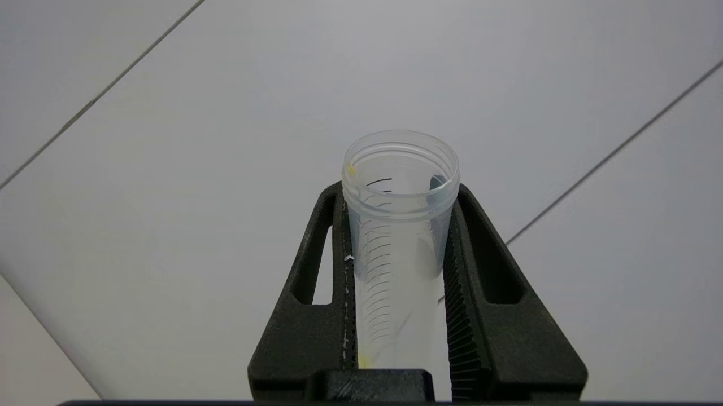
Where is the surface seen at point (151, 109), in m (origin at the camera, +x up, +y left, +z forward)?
(0.106, 0.227, 0.390)

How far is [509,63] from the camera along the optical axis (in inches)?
14.39

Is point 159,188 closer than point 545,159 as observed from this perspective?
No

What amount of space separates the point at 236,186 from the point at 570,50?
36.5cm

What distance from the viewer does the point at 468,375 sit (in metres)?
0.11

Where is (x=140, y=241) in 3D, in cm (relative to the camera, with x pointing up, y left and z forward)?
(-3.6, 24.1, 39.3)

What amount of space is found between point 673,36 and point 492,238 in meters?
0.39

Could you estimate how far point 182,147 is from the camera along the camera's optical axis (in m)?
0.39

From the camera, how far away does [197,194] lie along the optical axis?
0.39 metres

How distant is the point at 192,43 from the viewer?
0.38m

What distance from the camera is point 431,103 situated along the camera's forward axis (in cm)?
37.0

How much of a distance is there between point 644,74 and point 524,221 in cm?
18.8

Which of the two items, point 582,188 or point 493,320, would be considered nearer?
point 493,320

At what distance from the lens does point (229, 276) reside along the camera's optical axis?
387mm

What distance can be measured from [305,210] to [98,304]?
251mm

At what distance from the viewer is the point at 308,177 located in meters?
0.38

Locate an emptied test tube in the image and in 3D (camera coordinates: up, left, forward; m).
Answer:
[398,225], at (-0.007, -0.013, 0.143)

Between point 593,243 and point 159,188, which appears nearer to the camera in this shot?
point 593,243
